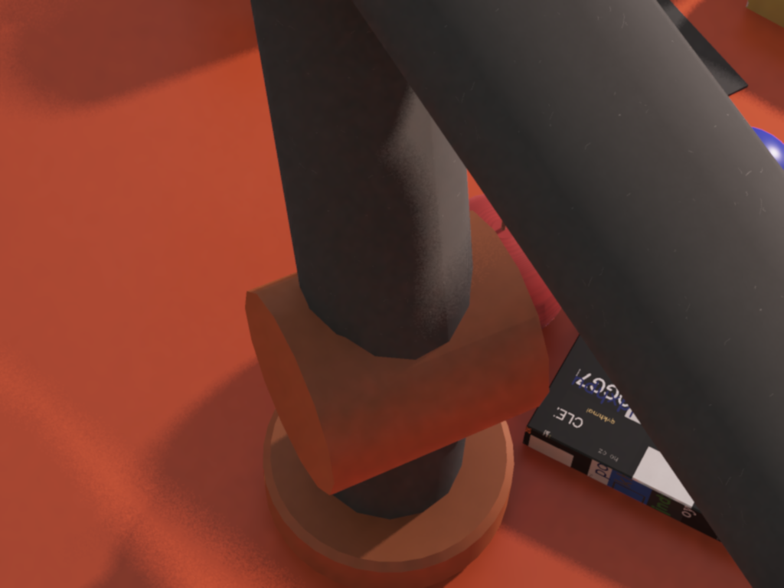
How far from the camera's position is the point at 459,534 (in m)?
0.793

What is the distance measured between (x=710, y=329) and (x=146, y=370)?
505 mm

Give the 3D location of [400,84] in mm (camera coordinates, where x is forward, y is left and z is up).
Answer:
(578, -3, 77)

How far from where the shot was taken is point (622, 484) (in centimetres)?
83.7

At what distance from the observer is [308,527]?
2.599ft

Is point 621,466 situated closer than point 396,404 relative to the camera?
No

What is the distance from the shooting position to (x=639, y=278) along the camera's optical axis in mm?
436

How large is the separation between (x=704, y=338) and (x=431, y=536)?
0.387 m

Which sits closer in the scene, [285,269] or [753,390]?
[753,390]

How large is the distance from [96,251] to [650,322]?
543mm

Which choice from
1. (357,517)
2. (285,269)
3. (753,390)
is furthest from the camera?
(285,269)

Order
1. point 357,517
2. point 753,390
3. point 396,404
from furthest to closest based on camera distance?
point 357,517, point 396,404, point 753,390

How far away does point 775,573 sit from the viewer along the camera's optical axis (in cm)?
42.6

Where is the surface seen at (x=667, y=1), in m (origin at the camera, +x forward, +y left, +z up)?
(1.033, -0.181, 0.192)

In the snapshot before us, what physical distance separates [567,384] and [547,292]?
53 mm

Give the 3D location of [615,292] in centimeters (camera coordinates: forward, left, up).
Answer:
(44.0, -6.2, 0.0)

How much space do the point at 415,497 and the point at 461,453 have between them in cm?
3.3

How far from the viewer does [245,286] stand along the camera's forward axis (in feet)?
2.982

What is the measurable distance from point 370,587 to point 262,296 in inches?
7.52

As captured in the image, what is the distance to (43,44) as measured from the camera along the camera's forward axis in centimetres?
100.2

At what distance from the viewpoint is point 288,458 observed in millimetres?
813

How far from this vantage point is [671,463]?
45.4cm
